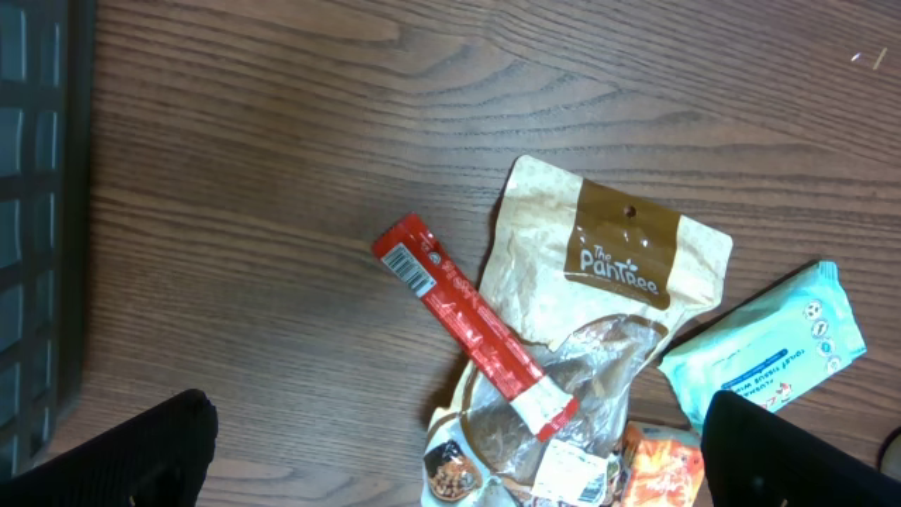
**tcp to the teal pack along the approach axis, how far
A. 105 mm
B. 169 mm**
B.

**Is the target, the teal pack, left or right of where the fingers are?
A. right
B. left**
A.

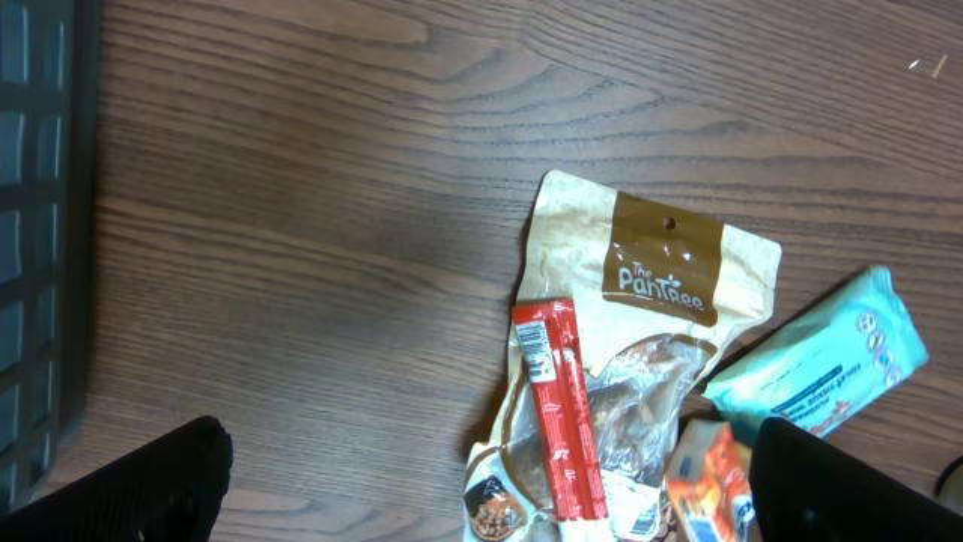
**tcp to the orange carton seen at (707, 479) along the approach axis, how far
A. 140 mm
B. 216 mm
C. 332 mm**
A.

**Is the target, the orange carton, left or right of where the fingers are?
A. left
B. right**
B.

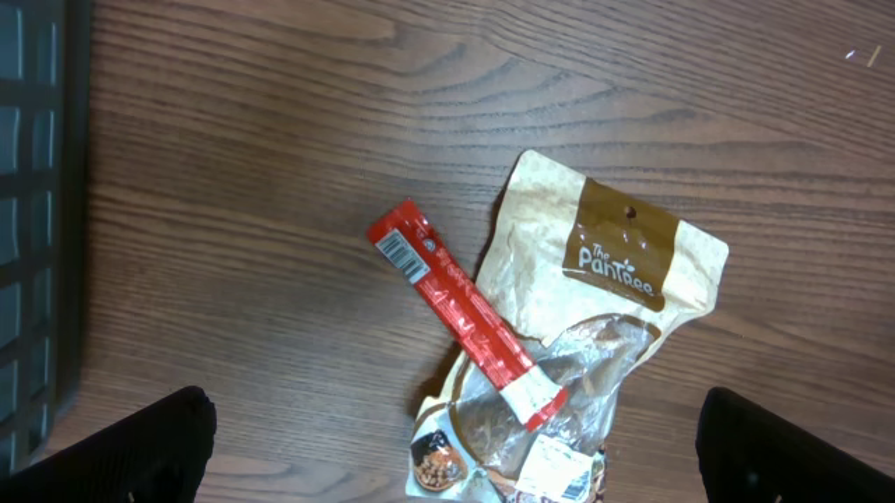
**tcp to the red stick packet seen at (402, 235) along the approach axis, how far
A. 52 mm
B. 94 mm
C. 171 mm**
C.

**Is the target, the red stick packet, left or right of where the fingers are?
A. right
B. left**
B.

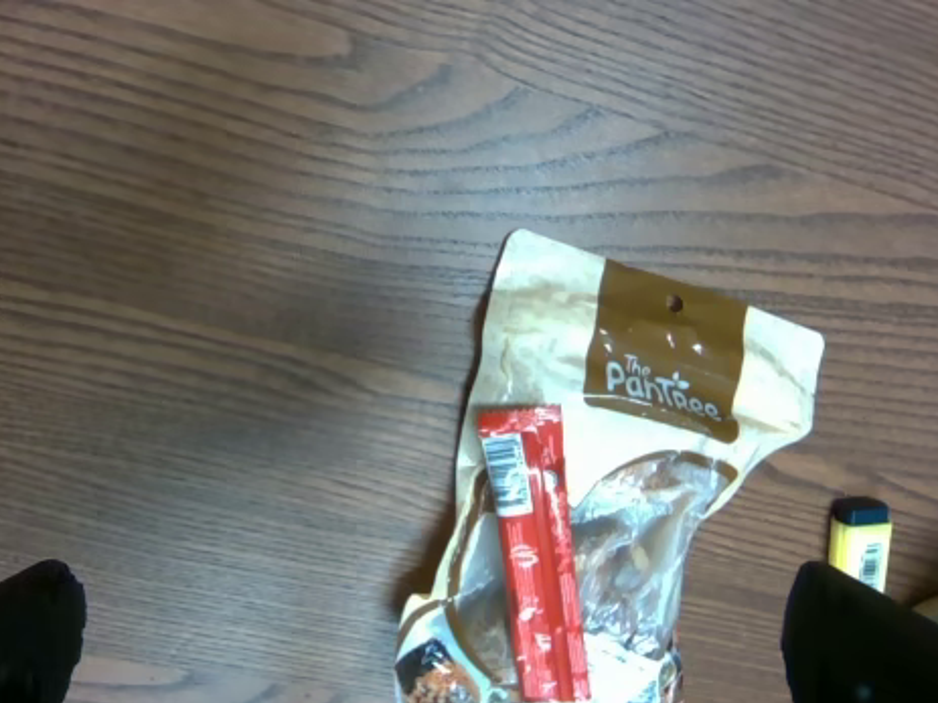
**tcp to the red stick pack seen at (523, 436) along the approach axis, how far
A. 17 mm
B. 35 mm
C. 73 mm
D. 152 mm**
D.

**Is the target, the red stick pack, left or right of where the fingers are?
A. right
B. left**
A.

